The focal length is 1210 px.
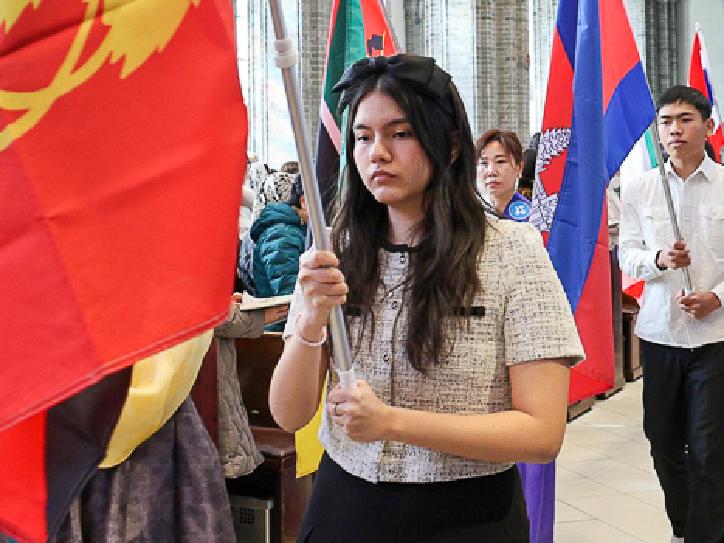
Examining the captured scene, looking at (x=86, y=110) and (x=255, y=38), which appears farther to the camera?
(x=255, y=38)

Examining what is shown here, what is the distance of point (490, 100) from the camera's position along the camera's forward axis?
14.6 metres

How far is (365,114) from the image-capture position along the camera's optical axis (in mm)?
2052

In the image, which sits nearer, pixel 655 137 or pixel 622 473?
pixel 655 137

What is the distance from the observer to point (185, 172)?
1.65m

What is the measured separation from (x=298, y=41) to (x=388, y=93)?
879 centimetres

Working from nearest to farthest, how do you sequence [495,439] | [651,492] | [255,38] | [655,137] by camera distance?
[495,439], [655,137], [651,492], [255,38]

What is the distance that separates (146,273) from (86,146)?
191 millimetres

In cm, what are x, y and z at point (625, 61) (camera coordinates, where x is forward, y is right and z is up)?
(408, 88, 71)

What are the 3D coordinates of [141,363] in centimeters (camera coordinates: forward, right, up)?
(221, -40, -17)

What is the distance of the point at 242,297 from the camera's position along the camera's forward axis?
3.87m

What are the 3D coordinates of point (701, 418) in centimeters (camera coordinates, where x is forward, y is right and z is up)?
(428, 114, -48)

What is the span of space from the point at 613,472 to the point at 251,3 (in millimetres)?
6496

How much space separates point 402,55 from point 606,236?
2.07m

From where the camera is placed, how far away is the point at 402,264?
210 centimetres

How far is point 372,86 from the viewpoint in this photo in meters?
2.05

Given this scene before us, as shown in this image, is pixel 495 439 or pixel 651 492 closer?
pixel 495 439

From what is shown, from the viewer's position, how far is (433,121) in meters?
2.03

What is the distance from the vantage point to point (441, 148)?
204 cm

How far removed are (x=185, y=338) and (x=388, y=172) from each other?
562mm

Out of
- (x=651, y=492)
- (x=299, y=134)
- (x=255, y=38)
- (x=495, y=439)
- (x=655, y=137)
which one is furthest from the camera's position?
(x=255, y=38)

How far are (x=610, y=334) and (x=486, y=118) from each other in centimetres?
1030

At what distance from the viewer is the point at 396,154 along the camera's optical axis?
2036 millimetres
